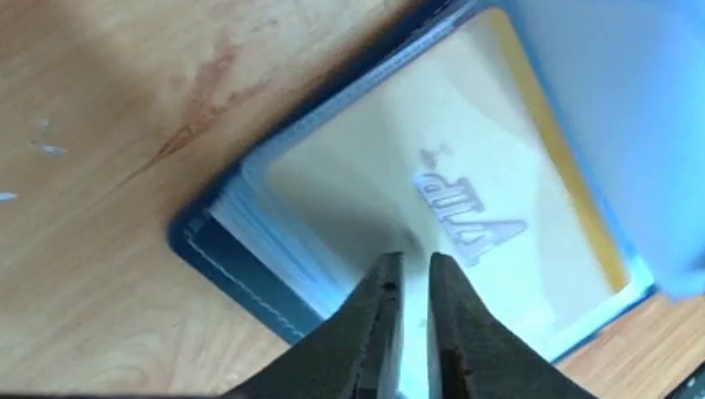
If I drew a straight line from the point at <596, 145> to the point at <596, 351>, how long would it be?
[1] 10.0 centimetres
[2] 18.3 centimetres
1
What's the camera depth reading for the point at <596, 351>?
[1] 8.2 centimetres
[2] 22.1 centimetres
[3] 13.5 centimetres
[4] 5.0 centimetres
2
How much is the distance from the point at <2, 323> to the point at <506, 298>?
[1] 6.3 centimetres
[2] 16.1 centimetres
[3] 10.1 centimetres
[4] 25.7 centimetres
3
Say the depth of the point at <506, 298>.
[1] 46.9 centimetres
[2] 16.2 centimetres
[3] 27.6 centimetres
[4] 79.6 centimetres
2
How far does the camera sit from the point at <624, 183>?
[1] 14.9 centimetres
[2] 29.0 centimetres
1
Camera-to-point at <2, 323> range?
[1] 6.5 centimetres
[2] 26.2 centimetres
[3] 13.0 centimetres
3
